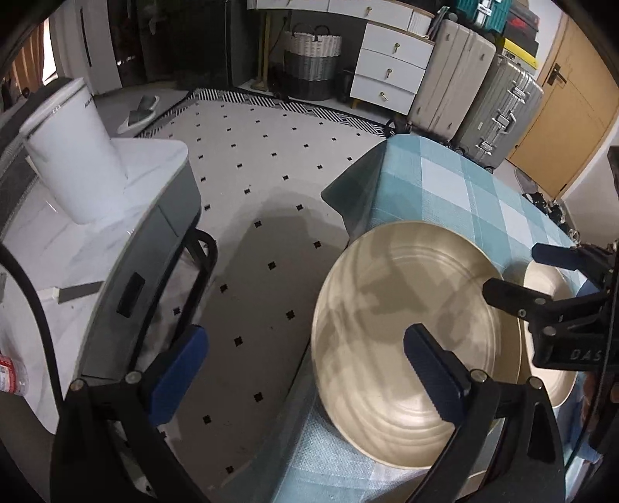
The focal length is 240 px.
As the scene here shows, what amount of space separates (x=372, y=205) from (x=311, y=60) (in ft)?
3.99

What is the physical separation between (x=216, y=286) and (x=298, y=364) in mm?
294

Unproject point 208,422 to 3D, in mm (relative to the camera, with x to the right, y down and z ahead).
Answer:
(-237, 399, 434)

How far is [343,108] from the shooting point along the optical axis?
3.811 ft

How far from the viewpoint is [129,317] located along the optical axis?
0.30m

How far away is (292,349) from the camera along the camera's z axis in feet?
1.80

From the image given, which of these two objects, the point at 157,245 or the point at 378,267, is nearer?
the point at 378,267

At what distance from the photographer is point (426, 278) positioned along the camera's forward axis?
0.607 ft

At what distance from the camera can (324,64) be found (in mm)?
967

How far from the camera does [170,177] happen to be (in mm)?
332

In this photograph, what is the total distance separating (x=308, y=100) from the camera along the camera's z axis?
3.831 ft

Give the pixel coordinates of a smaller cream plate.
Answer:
(549,387)

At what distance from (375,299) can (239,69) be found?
156.5cm

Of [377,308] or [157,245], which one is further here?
[157,245]

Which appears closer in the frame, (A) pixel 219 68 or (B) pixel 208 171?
(B) pixel 208 171

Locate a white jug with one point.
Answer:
(77, 155)

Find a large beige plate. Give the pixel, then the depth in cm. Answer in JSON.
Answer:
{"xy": [377, 322], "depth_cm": 16.5}

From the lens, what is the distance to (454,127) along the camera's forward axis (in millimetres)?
971

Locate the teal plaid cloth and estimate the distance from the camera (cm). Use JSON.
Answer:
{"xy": [445, 186], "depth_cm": 25.5}

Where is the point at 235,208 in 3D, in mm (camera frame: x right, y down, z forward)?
(-229, -156, 733)

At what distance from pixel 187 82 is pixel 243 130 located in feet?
2.75
